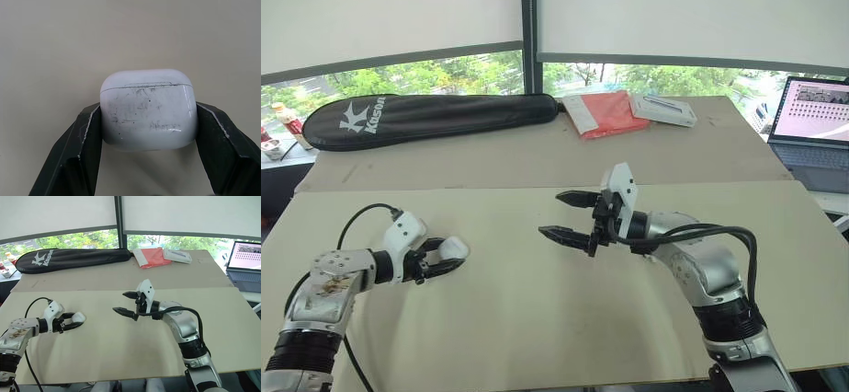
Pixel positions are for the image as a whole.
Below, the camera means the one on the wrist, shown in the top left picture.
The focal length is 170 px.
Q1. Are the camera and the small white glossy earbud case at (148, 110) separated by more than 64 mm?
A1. Yes.

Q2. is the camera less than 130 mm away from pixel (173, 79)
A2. Yes.

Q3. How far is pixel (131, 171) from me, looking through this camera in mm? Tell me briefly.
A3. In this image, the depth of pixel (131, 171) is roughly 88 mm.

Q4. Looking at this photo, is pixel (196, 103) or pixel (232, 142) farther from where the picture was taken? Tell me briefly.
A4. For pixel (196, 103) versus pixel (232, 142), the deeper object is pixel (196, 103).

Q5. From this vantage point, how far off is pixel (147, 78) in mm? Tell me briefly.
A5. The camera is separated from pixel (147, 78) by 84 mm.

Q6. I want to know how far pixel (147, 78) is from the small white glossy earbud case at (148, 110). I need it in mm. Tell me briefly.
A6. Between pixel (147, 78) and the small white glossy earbud case at (148, 110), the distance is 16 mm.

